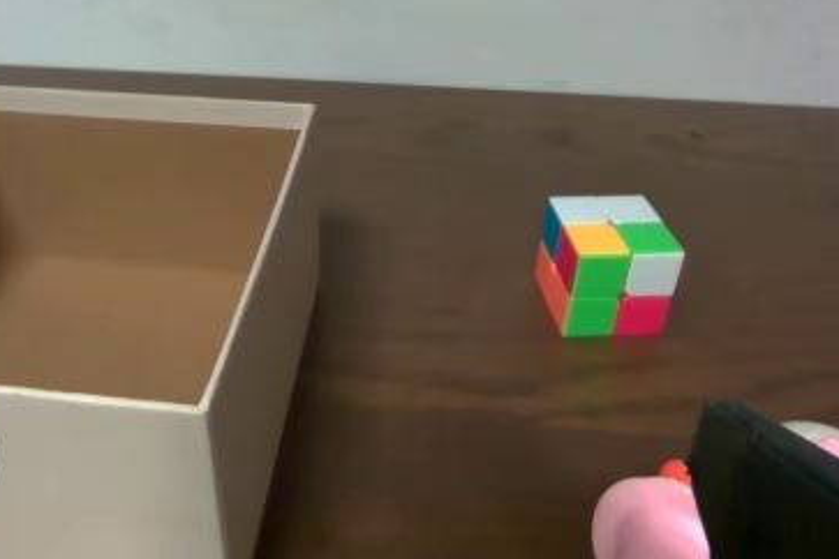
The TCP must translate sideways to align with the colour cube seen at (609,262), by 0.12 metres right.
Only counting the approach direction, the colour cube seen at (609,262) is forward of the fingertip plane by 0.22 metres.
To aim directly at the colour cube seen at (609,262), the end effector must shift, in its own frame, down.
